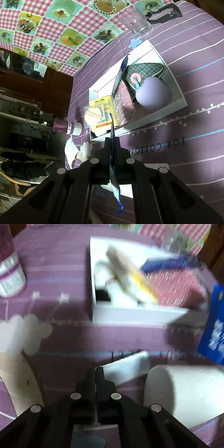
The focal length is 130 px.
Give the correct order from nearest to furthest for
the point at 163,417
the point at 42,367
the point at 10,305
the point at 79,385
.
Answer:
the point at 163,417 < the point at 79,385 < the point at 42,367 < the point at 10,305

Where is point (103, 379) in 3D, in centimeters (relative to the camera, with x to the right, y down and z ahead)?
(-0.6, 3.4, 9.8)

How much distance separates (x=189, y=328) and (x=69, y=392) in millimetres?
218

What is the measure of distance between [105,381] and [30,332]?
12.0 cm

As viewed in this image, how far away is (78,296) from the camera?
18.5 centimetres

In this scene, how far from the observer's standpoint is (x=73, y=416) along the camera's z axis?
0.203 feet

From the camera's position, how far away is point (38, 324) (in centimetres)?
15.2

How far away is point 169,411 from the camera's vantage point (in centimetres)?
8.7

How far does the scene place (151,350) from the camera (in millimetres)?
169

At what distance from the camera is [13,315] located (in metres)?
0.150

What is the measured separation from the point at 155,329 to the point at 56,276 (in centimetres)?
18.8

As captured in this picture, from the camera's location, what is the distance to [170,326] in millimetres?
194

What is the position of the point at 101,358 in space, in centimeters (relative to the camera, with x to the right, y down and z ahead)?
(-1.2, 2.6, 15.1)

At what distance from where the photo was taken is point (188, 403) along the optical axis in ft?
0.277

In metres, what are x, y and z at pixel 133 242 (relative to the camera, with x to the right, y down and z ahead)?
(0.080, -0.297, 0.331)

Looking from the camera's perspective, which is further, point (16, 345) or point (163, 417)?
point (16, 345)

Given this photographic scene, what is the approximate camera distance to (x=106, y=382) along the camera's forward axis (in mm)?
94

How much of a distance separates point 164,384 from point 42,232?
532 millimetres

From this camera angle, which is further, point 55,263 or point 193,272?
point 55,263

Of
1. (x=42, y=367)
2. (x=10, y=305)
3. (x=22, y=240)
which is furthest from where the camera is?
(x=22, y=240)

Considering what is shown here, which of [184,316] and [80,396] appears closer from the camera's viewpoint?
[80,396]

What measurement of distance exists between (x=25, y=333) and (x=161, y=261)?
0.279 m

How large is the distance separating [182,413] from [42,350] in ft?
0.530
